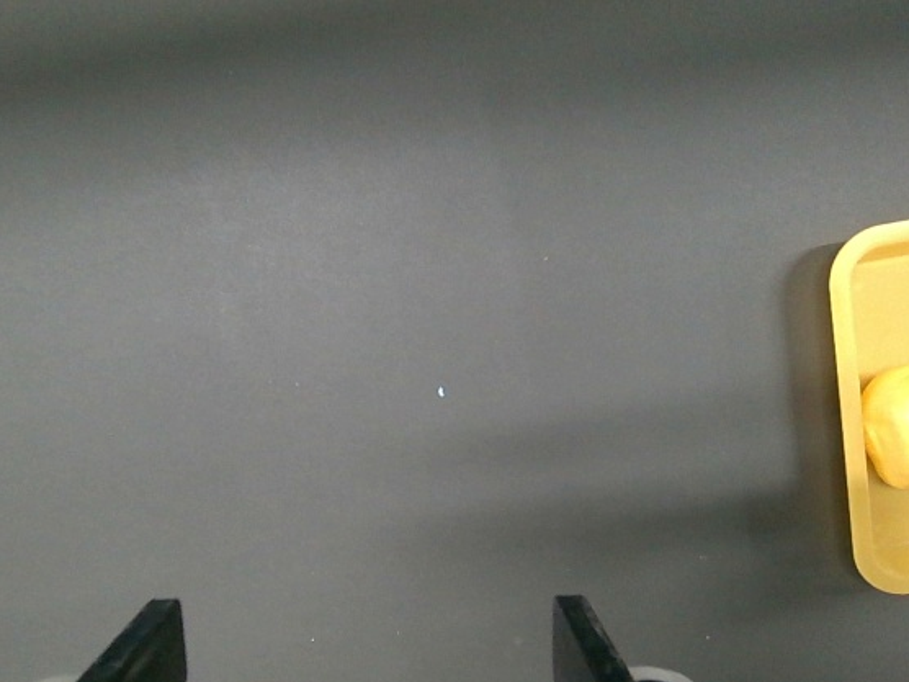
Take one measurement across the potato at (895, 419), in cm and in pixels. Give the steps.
True size ≈ 8.1 cm
Endpoints: (895, 368), (895, 486)
Size in the image = 486 - 368 = 118 px
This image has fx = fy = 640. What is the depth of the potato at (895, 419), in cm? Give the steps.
Depth = focal length · true size / size in the image = 640 · 8.1 / 118 = 43.9 cm
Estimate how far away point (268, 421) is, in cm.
47.6
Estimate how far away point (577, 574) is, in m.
0.485
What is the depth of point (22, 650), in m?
0.502
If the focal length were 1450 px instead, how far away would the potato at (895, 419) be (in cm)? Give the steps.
Depth = focal length · true size / size in the image = 1450 · 8.1 / 118 = 99.5 cm
